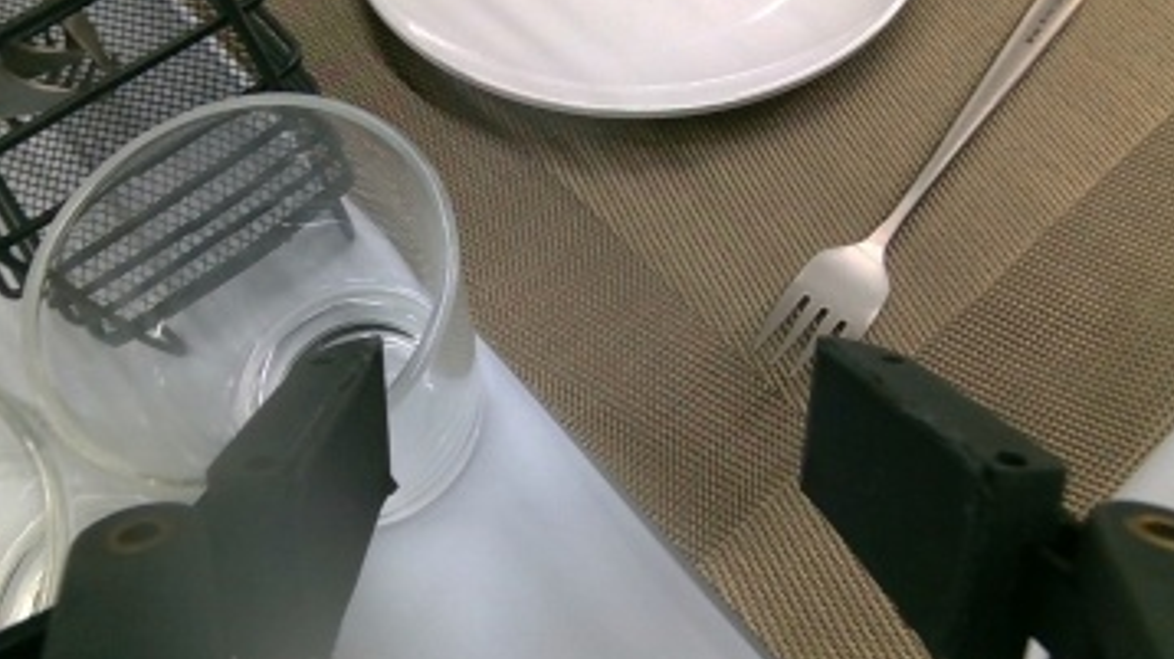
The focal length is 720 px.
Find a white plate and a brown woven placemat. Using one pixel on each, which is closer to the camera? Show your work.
White plate: pixel (588, 31), depth: about 23.4 cm
Brown woven placemat: pixel (644, 224), depth: about 21.2 cm
Compare the depths: 21.2 < 23.4
Answer: brown woven placemat
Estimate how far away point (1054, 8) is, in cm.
23.5
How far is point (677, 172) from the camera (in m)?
0.219
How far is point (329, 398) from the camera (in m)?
0.086
